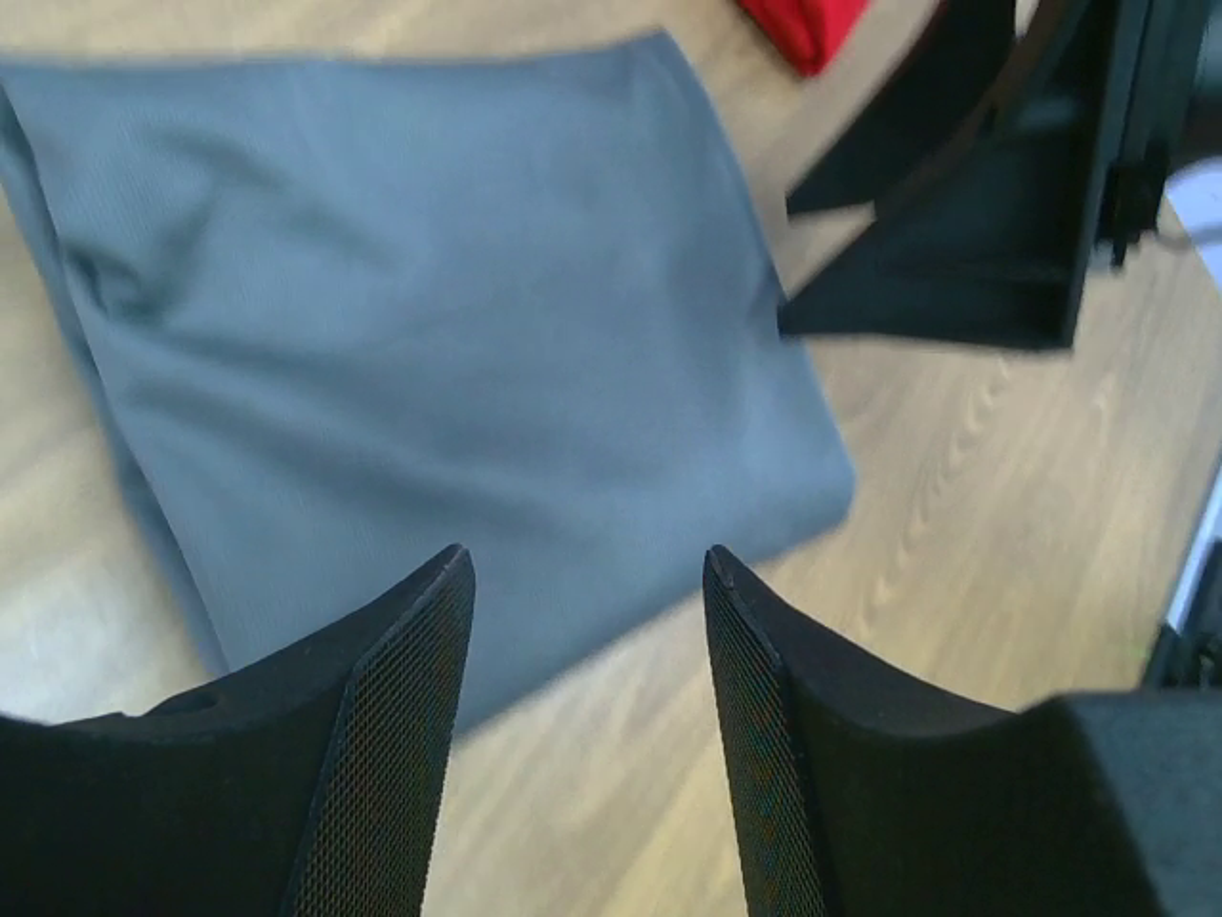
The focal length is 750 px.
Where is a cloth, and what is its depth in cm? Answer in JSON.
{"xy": [388, 310], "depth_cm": 22.6}
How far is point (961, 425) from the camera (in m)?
0.375
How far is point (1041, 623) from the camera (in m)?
0.388
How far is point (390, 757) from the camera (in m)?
0.093
